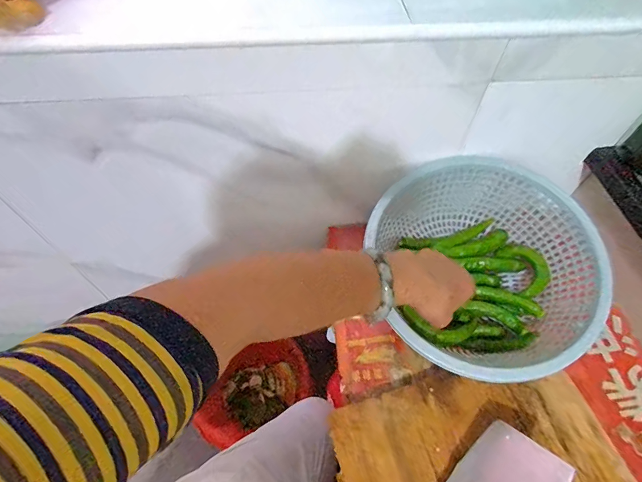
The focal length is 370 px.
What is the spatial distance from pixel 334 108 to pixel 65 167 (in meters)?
0.35

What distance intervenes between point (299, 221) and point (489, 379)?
0.33m

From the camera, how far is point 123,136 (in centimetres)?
42.5

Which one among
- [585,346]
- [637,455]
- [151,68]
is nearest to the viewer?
[151,68]

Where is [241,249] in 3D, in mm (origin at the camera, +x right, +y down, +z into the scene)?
(-126, 14, 589)

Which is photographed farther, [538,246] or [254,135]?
[538,246]

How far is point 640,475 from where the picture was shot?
42.6 cm

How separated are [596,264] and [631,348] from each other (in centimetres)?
16.5

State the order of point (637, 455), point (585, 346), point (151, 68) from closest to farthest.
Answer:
point (151, 68) < point (585, 346) < point (637, 455)

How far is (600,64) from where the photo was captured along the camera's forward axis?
1.334 ft

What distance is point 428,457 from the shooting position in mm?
415

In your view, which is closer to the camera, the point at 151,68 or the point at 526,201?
the point at 151,68

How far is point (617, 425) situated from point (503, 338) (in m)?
0.16

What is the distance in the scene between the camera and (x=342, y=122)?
1.472 feet

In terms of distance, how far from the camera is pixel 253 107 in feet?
1.36

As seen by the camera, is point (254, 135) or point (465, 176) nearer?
point (254, 135)

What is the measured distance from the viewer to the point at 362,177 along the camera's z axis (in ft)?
1.75

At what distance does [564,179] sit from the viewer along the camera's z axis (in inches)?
21.80

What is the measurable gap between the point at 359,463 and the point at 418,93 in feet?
1.38

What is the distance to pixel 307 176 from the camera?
513 millimetres

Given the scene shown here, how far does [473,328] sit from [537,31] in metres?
0.34

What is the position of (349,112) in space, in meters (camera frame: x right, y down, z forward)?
(0.033, -0.152, 0.438)

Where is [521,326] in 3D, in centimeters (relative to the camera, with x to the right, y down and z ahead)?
(25.7, 11.0, 47.6)
